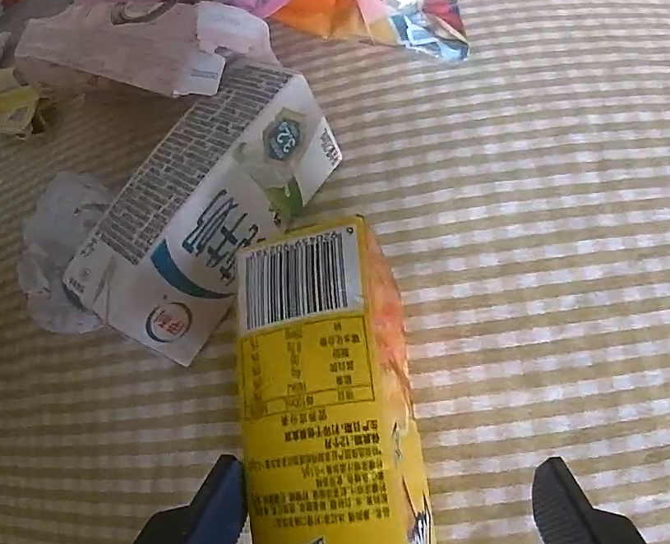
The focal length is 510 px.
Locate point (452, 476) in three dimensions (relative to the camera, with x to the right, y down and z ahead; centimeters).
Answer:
(3.7, 6.4, 14.7)

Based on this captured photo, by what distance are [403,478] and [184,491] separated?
4.13 inches

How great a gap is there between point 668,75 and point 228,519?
9.89 inches

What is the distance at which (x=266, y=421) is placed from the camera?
0.372 ft

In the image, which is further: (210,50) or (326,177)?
(326,177)

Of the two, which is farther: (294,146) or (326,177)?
(326,177)

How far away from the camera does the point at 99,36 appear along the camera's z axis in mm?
210

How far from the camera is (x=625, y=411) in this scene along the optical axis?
0.138 metres

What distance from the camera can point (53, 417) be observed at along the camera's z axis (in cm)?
20.9

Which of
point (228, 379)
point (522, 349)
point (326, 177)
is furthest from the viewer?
point (326, 177)

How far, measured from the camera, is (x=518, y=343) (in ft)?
0.524

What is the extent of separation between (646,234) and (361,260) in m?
0.115

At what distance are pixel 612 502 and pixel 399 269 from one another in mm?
111

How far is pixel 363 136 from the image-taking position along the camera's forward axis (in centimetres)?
22.0

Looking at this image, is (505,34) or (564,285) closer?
(564,285)

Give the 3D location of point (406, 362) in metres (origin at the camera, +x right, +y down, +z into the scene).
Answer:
(0.024, 0.031, 0.168)

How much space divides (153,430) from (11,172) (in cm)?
25.9

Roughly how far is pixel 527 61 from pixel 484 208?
8.9 cm

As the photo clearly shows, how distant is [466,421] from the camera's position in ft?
0.504

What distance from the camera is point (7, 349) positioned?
0.788 ft

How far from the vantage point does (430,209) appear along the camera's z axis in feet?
0.632

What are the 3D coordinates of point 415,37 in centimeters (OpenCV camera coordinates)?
(3.4, -10.8, 21.1)

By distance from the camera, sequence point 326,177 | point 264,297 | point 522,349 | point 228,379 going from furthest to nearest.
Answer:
point 326,177
point 228,379
point 522,349
point 264,297
